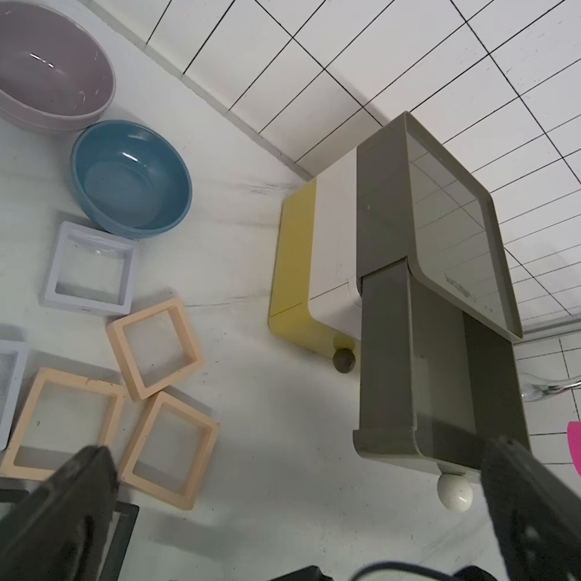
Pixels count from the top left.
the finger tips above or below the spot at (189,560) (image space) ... Above
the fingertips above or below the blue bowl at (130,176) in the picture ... Below
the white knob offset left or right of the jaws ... Right by 5.8in
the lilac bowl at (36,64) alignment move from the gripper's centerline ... Left by 9.8in; up by 2.1in
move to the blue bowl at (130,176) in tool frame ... Left by 6.6in; down by 2.1in; forward by 13.6in
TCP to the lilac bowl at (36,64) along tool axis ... 14.2in
